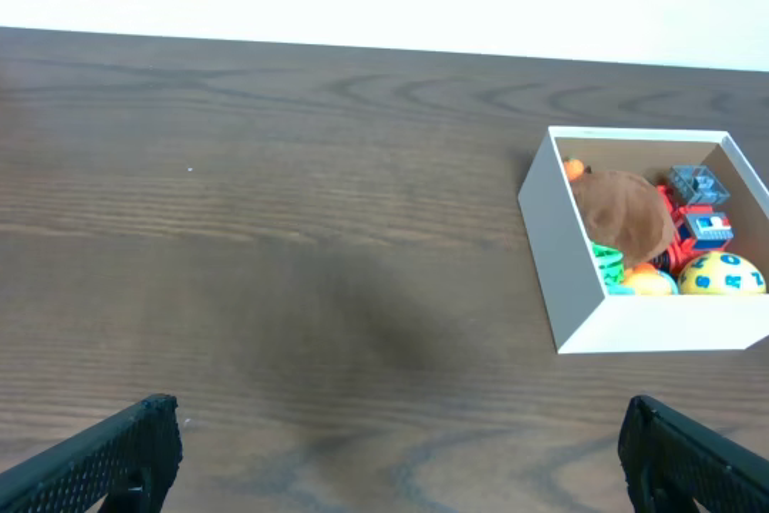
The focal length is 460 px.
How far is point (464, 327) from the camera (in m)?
0.423
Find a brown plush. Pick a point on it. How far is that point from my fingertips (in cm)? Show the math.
Where the fingertips would meet: pixel (389, 421), depth ≈ 9.5 cm
Brown plush: pixel (623, 208), depth ≈ 40.8 cm
Ahead = object depth − fingertip depth = 40.8 − 9.5 = 31.3 cm
Right of the fingertips ≈ 20.4 cm
Down from the fingertips ≈ -7.7 cm
Distance = √(ahead² + right² + down²) = √(31.3² + 20.4² + (-7.7)²) = 38.1 cm
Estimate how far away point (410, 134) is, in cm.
56.2
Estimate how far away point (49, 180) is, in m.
0.482
